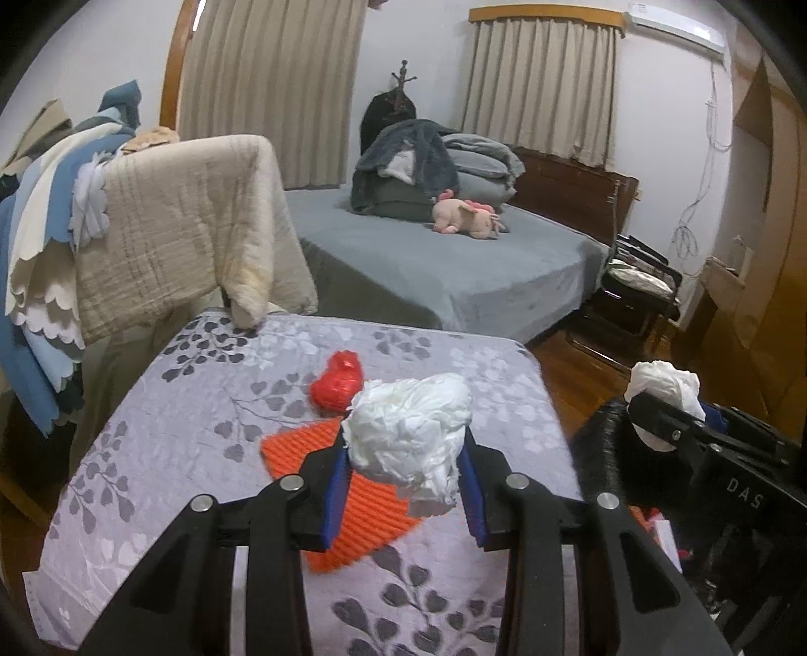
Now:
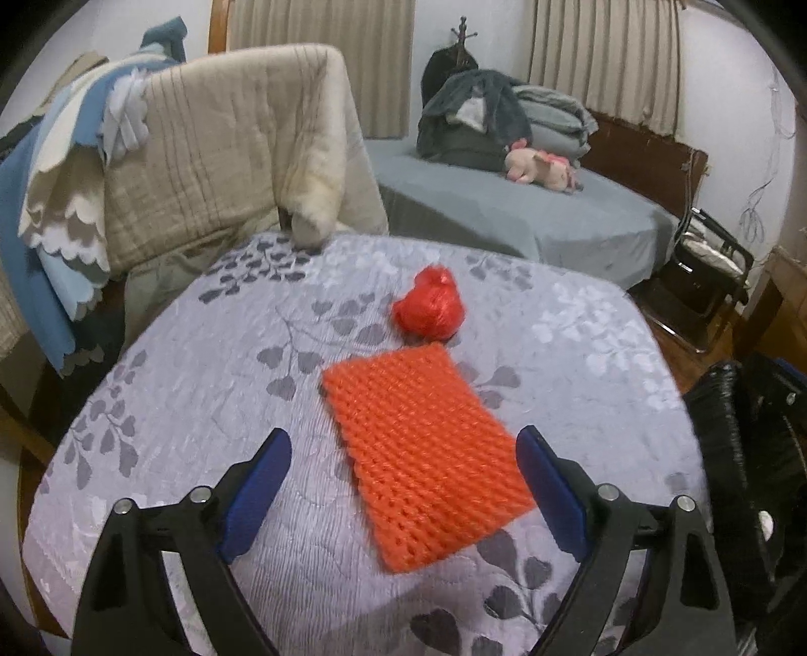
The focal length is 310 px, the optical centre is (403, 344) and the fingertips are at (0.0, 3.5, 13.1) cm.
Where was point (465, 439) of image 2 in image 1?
[359, 486]
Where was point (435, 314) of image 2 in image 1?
[339, 395]
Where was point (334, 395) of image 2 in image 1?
[270, 459]
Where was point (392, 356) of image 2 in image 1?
[308, 428]
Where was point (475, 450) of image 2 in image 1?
[366, 493]
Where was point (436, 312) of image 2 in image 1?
[339, 393]
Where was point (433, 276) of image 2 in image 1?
[341, 360]
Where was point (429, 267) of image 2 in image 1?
[339, 352]
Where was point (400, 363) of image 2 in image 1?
[314, 433]
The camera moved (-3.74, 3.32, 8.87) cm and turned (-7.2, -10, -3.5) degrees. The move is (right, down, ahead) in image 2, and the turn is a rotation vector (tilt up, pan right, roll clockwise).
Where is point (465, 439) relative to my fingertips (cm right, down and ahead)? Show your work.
Same point in image 1: (359, 486)
Lens distortion: too large to triangulate
Estimated depth ≈ 17.9 cm
Right of the camera ≈ 3.7 cm
Down from the camera ≈ 5.8 cm
From the fingertips = (right, down, depth) - fingertips = (3.7, 5.8, 17.9) - (0.0, 3.5, 13.1) = (3.7, 2.3, 4.8) cm
Between the fingers? no
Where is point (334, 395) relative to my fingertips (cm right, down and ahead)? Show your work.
Same point in image 1: (270, 459)
Lens distortion: too large to triangulate
Estimated depth ≈ 19.7 cm
Right of the camera ≈ -4.5 cm
Down from the camera ≈ 3.4 cm
From the fingertips = (right, down, depth) - fingertips = (-4.5, 3.4, 19.7) - (0.0, 3.5, 13.1) = (-4.5, -0.1, 6.6) cm
Between the fingers? no
